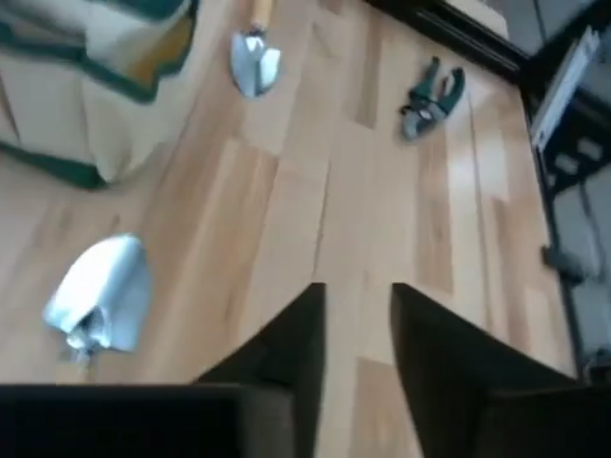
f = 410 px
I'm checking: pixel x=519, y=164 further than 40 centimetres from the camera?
Yes.
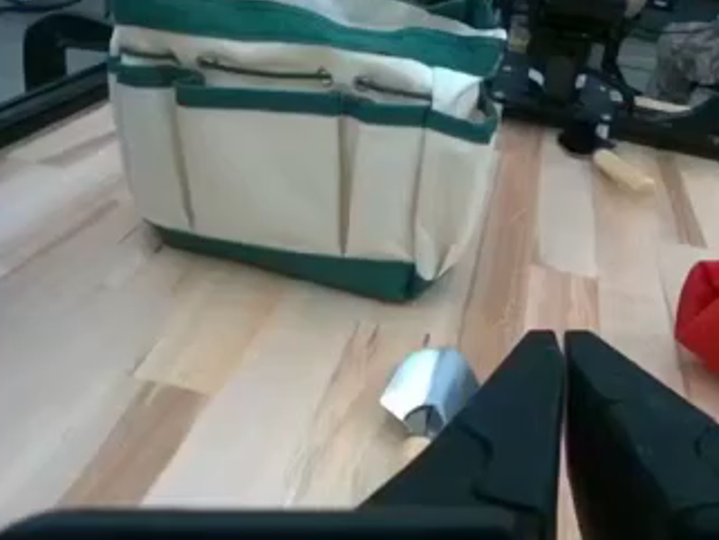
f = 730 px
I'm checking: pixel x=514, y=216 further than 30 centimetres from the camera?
Yes.
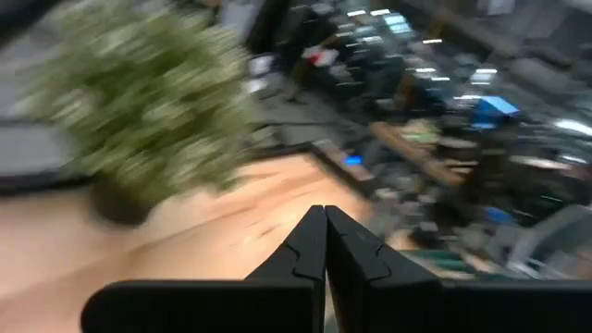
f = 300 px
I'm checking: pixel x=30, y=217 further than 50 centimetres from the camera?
No.
